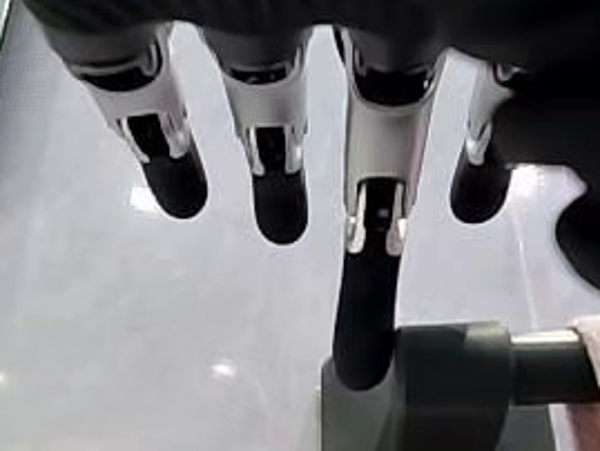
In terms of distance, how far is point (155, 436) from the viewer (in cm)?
24.5

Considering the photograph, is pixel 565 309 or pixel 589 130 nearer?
pixel 589 130

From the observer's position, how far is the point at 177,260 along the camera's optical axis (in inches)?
11.55

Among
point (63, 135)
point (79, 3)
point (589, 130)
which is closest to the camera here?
point (589, 130)

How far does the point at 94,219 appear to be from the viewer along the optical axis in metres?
0.309

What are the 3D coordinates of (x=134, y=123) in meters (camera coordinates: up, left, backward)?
(0.020, 0.033, -0.147)

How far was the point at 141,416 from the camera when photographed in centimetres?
25.0

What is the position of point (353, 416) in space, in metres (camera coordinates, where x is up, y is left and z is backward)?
(-0.064, -0.018, -0.228)

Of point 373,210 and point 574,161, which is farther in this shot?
point 373,210

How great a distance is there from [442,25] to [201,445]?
0.662 feet

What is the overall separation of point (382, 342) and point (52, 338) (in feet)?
0.510

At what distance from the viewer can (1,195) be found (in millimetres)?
320

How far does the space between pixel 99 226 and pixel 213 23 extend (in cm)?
23.5

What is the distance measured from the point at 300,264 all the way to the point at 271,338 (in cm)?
3.6

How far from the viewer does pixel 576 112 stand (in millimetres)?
64

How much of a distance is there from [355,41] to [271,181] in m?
0.059

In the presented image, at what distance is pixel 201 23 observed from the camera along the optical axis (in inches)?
3.42

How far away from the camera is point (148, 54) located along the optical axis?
0.123 meters

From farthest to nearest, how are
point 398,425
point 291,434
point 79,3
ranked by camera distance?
point 291,434
point 398,425
point 79,3

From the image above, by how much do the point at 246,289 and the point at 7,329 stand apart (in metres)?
0.094

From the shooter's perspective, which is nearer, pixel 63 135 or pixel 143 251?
pixel 143 251

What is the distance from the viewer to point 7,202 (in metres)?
0.317

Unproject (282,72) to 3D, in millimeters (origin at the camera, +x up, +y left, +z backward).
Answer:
(29, 3, -142)
